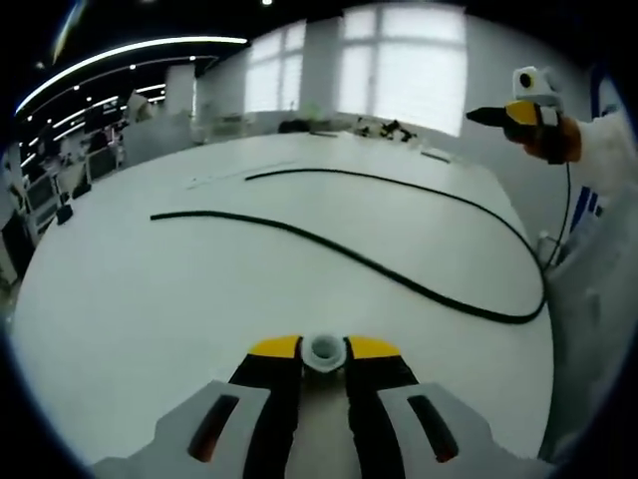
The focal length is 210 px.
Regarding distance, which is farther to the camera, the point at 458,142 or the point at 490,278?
the point at 458,142

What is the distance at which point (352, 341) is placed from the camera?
0.096 meters

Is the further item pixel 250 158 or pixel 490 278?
pixel 250 158

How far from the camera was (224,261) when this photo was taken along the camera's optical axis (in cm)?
17.9

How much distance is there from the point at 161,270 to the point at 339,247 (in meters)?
0.178

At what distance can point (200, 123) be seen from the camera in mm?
4405

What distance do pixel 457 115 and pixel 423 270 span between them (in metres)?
2.346

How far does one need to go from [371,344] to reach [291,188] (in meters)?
0.298

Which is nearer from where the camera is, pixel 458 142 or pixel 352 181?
pixel 352 181

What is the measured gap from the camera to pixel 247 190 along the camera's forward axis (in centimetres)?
32.9

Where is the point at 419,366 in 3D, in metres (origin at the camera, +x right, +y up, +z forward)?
(0.063, -0.081, 0.108)

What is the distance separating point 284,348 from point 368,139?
1.382m

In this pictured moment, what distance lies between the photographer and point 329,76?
220.5 centimetres

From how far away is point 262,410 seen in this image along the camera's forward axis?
4.9 cm

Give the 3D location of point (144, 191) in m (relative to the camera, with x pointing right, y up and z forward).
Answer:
(-0.387, 0.108, 0.328)

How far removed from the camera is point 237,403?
4.9 centimetres

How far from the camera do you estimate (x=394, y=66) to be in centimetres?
169.1

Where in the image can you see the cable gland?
[321, 351]
